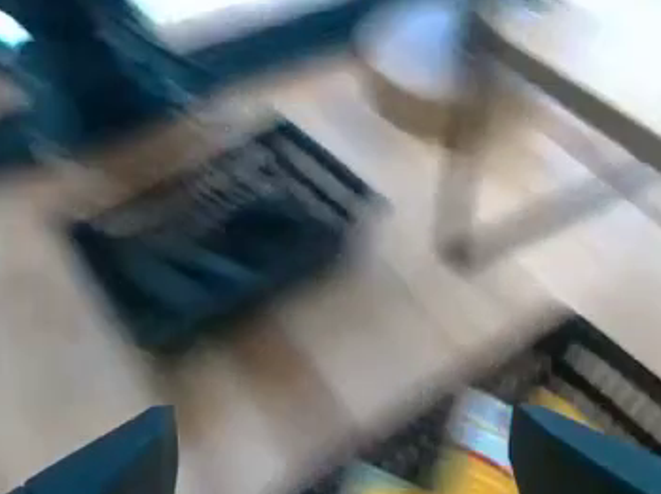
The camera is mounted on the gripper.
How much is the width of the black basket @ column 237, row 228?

146 mm

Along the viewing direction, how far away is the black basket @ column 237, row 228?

361 mm

